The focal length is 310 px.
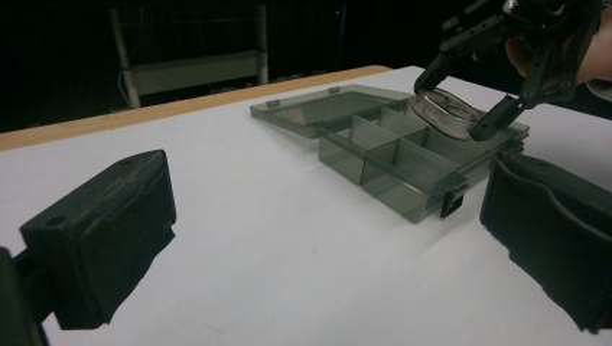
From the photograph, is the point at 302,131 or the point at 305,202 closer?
the point at 305,202

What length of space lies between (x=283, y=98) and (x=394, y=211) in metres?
0.26

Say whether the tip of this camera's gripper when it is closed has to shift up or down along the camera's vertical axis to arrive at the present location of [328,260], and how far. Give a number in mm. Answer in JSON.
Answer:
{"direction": "down", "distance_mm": 67}

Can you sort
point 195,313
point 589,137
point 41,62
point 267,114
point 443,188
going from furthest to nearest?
point 41,62, point 589,137, point 267,114, point 443,188, point 195,313

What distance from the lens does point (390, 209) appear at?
27.5cm

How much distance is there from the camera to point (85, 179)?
28.6 centimetres

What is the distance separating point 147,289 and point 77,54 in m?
1.62

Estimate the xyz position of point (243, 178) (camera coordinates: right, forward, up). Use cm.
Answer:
(-6.1, 30.3, -0.5)

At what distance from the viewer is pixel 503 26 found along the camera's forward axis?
261 millimetres

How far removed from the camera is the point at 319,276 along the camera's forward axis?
0.693 feet

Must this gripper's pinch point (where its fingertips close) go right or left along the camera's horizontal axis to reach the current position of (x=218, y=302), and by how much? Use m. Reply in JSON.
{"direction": "left", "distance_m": 0.058}

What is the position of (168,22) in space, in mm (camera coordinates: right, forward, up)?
(-703, 1584, 770)

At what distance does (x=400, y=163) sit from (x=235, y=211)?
0.16 meters

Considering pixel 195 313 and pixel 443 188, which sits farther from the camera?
pixel 443 188

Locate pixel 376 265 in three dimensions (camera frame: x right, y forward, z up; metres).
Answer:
(0.049, 0.221, -0.066)

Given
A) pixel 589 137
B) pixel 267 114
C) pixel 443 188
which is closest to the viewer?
pixel 443 188

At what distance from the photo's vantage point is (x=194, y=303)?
188 millimetres

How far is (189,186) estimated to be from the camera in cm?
28.6

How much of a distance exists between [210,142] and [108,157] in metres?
0.10

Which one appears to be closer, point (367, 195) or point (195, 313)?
point (195, 313)

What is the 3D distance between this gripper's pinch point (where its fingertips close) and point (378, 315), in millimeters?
128

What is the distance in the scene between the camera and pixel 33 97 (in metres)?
1.34

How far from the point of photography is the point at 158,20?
5.116 feet

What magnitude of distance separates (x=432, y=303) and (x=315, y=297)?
0.07 m

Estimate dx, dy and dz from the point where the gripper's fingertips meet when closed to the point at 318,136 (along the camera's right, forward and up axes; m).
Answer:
(0.008, 0.212, 0.033)

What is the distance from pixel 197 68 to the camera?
154.7 centimetres

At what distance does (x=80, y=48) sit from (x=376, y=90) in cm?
146.4
